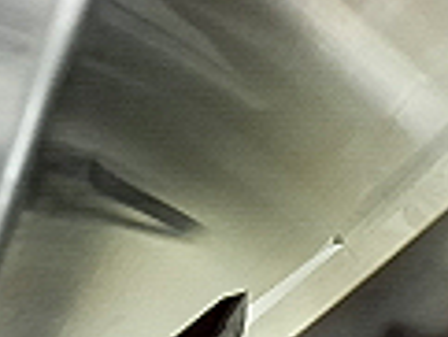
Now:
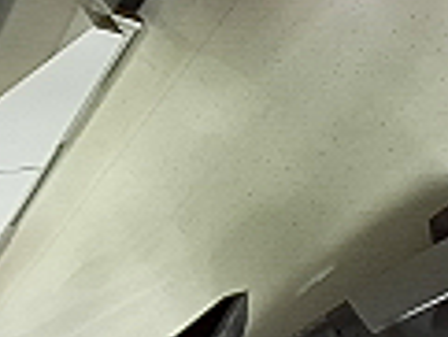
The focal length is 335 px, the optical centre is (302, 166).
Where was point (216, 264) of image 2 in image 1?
out of view
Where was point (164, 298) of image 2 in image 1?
out of view
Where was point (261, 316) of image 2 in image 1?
out of view
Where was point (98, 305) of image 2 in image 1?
out of view
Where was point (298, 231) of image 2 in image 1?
out of view
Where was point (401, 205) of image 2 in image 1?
out of view
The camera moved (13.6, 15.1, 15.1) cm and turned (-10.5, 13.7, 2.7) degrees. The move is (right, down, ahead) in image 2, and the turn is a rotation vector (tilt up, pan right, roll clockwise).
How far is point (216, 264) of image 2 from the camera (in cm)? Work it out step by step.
Match in image 1: out of view, so can't triangulate
Depth by eye ≈ 79.8 cm
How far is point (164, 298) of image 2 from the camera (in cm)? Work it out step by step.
Match in image 1: out of view, so can't triangulate
Depth by eye ≈ 88.0 cm
